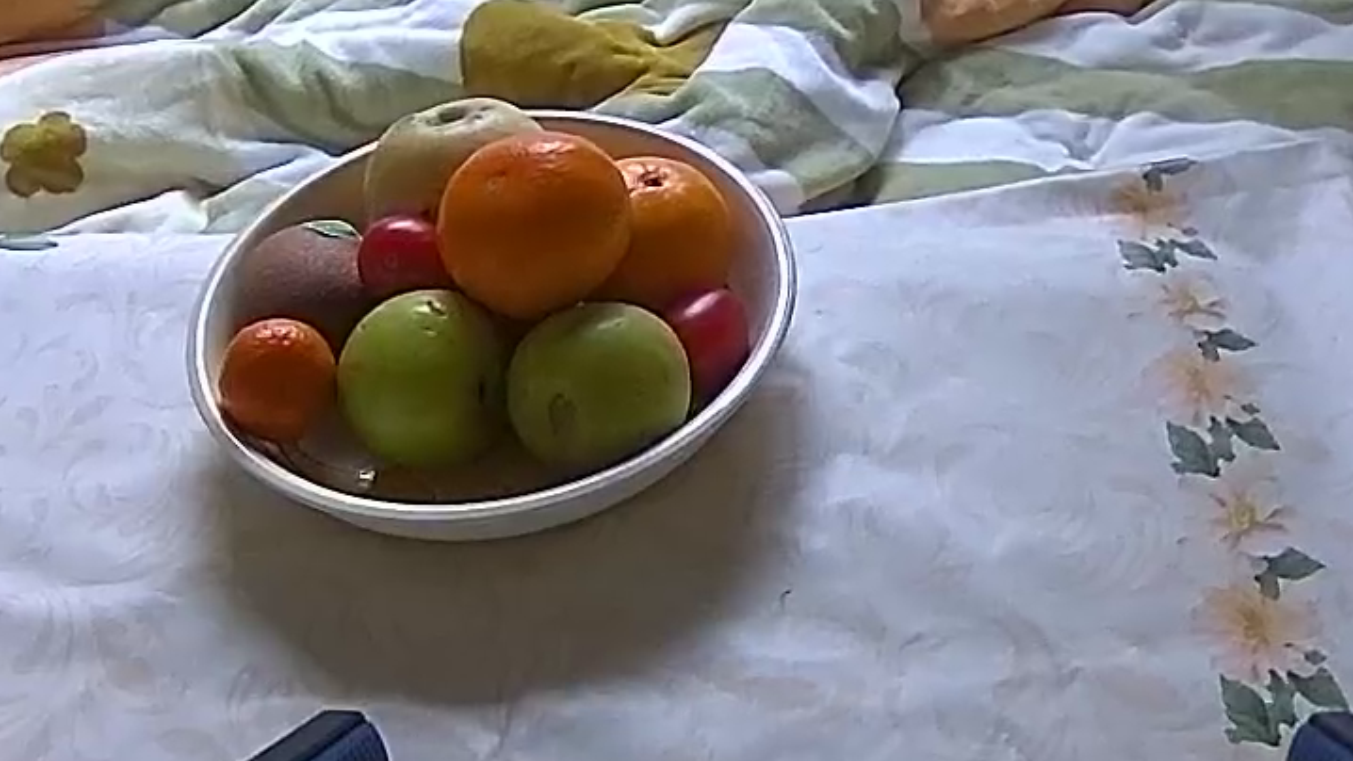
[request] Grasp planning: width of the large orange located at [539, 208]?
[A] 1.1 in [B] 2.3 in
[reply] B
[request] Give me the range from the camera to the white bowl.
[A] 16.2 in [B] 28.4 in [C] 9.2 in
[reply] A
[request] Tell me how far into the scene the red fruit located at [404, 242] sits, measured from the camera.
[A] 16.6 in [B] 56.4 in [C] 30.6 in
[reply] A
